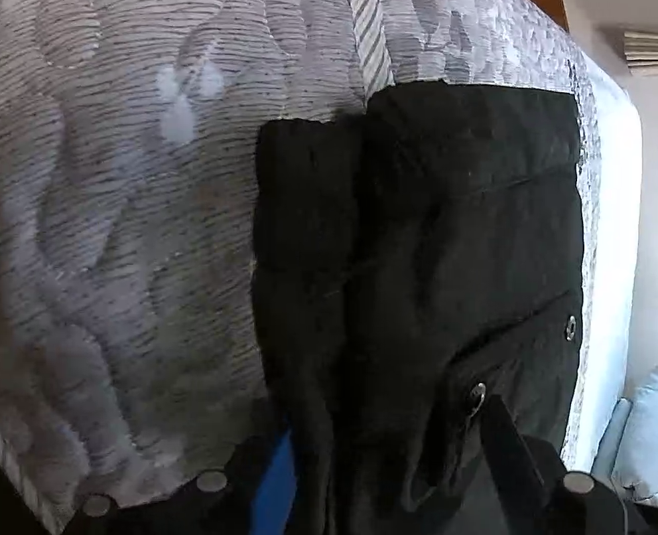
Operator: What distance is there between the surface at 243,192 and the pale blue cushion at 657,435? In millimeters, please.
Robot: About 1590 millimeters apart.
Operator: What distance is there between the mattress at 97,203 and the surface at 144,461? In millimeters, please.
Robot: About 88 millimeters apart.
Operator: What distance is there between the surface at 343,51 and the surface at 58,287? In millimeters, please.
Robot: About 154 millimeters apart.
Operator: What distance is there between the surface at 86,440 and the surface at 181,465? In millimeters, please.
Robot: About 39 millimeters apart.
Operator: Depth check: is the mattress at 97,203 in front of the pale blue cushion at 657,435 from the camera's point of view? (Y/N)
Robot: Y
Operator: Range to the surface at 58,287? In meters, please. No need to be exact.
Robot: I'd say 0.10 meters.
